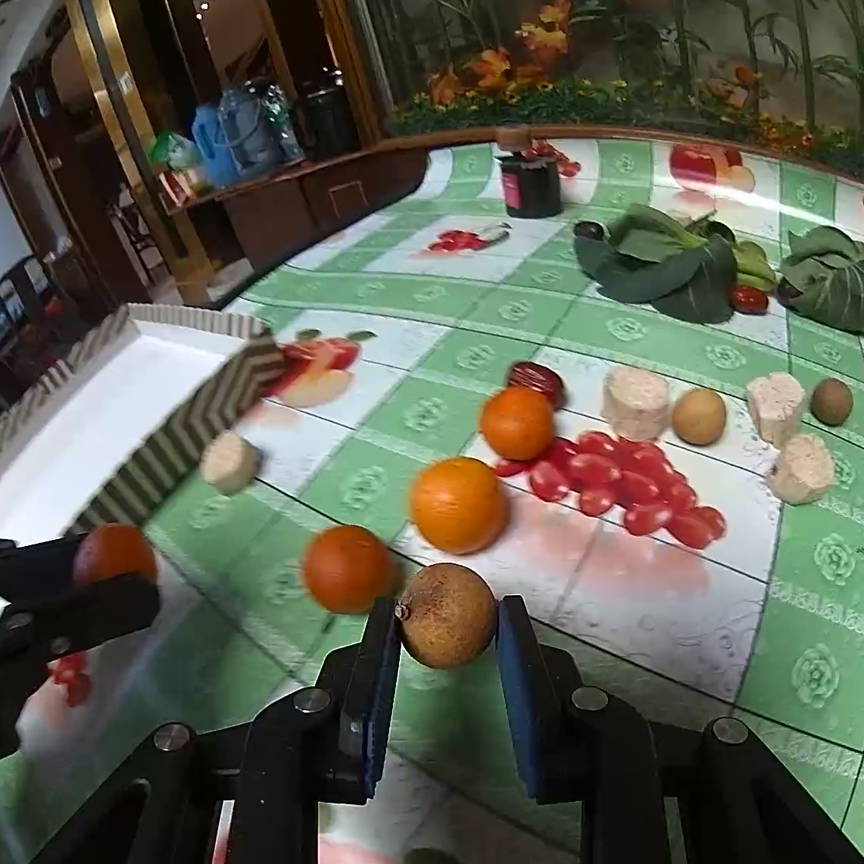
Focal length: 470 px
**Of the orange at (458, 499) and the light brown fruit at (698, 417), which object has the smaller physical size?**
light brown fruit

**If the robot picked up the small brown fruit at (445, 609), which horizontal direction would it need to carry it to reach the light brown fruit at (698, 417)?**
right

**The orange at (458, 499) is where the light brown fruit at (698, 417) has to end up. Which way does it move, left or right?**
left

